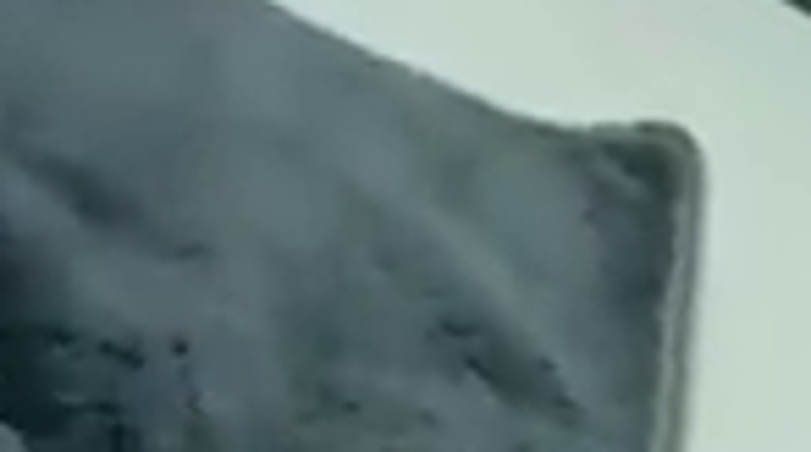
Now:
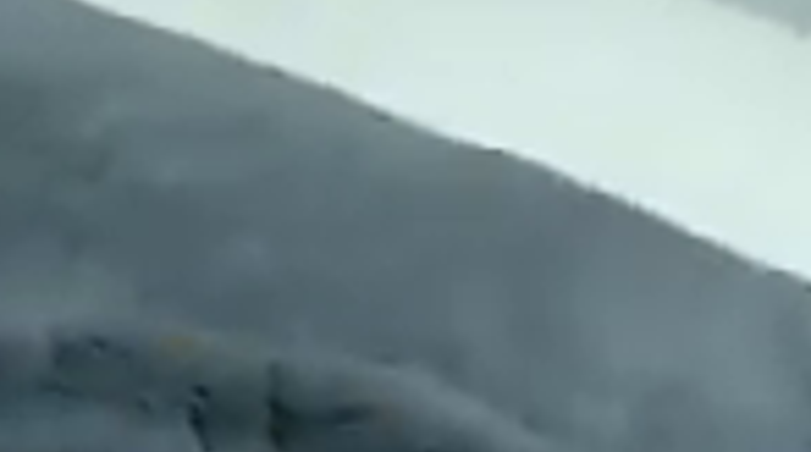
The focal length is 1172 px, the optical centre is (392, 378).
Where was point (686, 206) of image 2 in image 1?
out of view
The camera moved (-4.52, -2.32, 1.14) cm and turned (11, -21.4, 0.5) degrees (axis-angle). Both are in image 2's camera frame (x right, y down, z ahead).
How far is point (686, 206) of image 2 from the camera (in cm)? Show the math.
Match in image 1: out of view, so can't triangulate
Depth ≈ 45.3 cm
